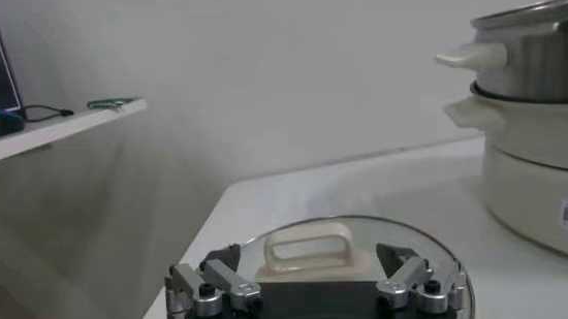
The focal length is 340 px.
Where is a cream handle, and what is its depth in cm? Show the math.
Location: (477, 57)
Endpoints: (436, 57), (507, 57)
Apparent span = 507 - 436 = 71 px
True span ≈ 6.7 cm
Distance = focal length · true span / apparent span = 340 · 6.7 / 71 = 32.1 cm
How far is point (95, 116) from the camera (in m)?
0.464
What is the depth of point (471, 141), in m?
0.637
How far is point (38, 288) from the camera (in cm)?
90.0
